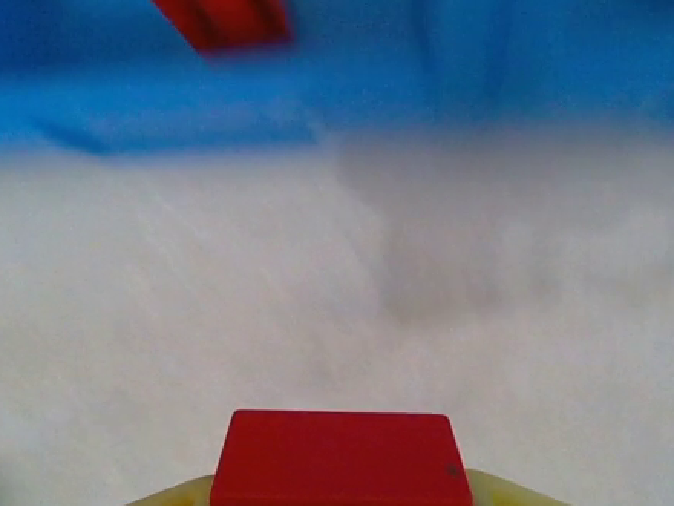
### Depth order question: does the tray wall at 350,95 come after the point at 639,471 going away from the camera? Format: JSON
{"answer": false}

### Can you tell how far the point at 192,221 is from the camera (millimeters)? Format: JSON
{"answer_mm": 208}

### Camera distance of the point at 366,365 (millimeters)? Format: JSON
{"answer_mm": 200}

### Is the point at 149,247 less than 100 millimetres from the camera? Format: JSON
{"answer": false}

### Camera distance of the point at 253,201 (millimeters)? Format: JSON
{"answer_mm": 206}

